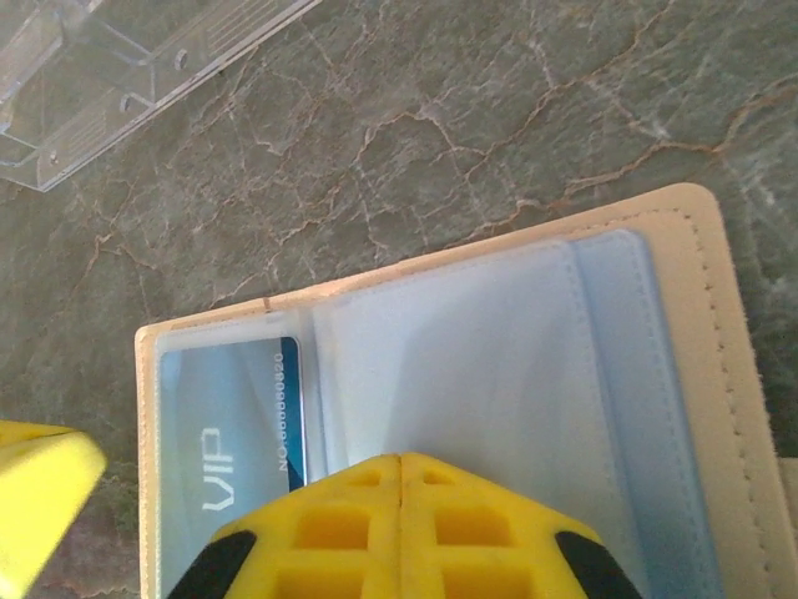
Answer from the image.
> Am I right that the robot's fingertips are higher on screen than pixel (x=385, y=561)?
Yes
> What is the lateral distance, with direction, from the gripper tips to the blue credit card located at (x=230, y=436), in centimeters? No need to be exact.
Left by 4 cm
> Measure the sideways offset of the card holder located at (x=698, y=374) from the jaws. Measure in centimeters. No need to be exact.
Right by 4 cm
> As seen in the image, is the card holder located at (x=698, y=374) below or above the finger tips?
Above
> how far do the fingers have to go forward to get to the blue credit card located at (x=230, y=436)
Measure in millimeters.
27 mm
